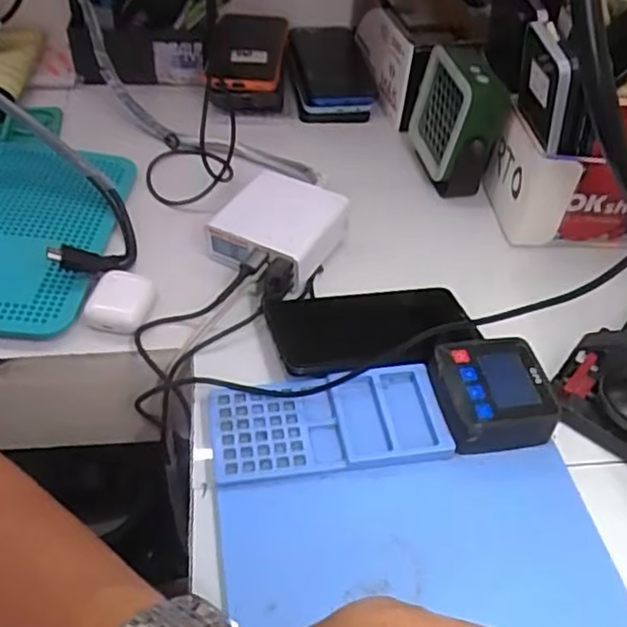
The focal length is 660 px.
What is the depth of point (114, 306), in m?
0.48
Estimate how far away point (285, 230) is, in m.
0.52
